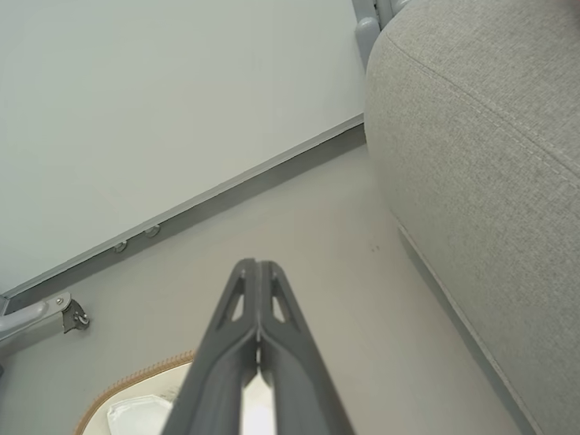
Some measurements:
From the camera's point of view, which is nearer: the point at (219, 70) or the point at (481, 195)?
1: the point at (219, 70)
2: the point at (481, 195)
Answer: 2
Find the distance between the point at (125, 113) and the camera.
1: 97.8 centimeters
2: 64.8 centimeters
3: 42.9 centimeters
Answer: 2
Could you estimate how far the point at (413, 132) is from the camera?
1: 9.3 centimeters
2: 34.4 centimeters
3: 17.9 centimeters
Answer: 2
Which one is more in the foreground, the point at (420, 112) or the point at (146, 322)?
1: the point at (420, 112)
2: the point at (146, 322)
Answer: 1
How far back from the lens is the point at (516, 347)?
1: 17.3 centimeters
2: 28.2 centimeters
3: 10.6 centimeters
Answer: 2
Please estimate how far the point at (516, 347) lies from the point at (219, 70).
1: 91.2 centimeters
2: 147.0 centimeters
3: 56.6 centimeters
4: 35.1 centimeters
Answer: 3
